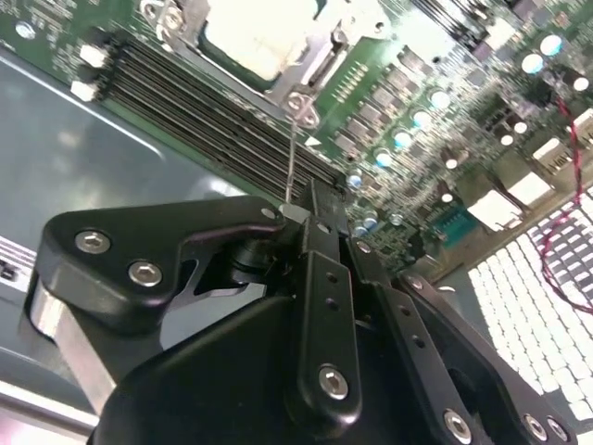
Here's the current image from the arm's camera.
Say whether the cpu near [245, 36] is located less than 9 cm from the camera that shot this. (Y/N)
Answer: N
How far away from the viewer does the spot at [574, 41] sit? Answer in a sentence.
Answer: That's 16.7 cm.
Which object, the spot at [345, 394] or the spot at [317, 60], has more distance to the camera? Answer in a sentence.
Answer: The spot at [317, 60] is the farther one.
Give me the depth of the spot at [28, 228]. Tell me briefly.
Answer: Maybe 26.6 cm.
